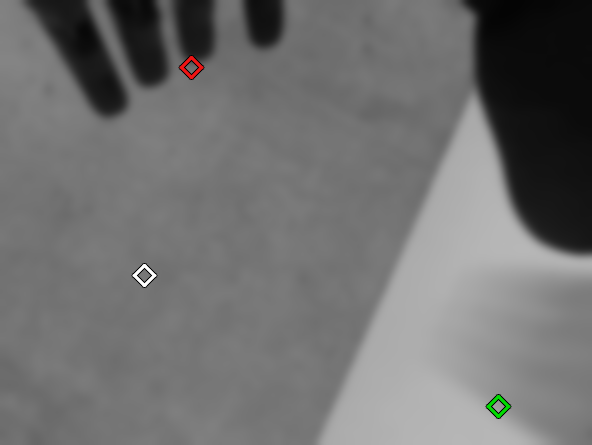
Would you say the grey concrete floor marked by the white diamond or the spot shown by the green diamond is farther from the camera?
The grey concrete floor marked by the white diamond.
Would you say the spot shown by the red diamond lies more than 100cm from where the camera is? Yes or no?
No.
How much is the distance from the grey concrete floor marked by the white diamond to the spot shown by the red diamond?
26.6cm.
